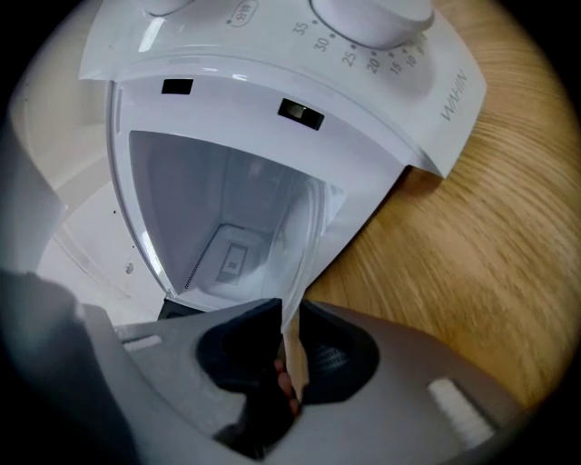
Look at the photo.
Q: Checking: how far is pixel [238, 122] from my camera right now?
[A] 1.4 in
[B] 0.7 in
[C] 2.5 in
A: C
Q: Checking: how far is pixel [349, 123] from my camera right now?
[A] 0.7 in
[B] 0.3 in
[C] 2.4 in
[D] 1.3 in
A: C
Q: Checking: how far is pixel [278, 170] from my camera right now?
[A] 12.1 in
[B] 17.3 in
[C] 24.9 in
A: A
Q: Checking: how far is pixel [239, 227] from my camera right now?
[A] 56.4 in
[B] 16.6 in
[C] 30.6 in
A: B
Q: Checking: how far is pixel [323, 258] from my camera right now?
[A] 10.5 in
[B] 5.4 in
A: B
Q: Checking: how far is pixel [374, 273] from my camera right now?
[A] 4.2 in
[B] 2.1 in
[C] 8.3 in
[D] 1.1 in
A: A
